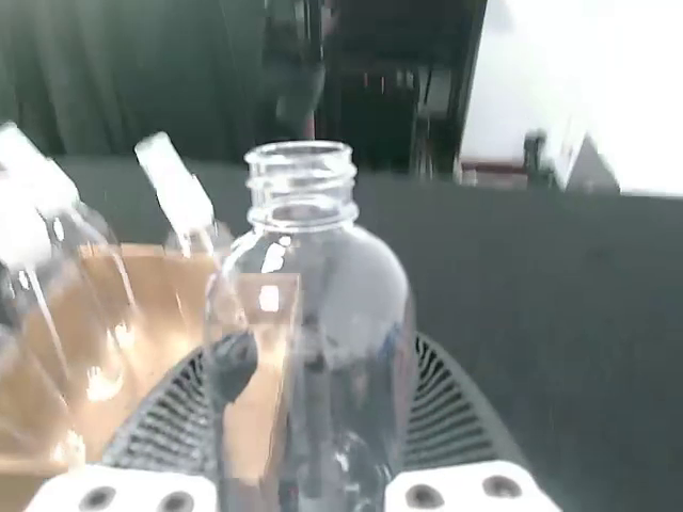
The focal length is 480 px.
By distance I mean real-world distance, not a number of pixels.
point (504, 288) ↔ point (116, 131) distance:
52.8 cm
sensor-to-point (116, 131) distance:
63.3 cm
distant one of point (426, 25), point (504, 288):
point (426, 25)
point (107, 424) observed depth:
27.8 cm
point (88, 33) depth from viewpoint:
55.8 cm
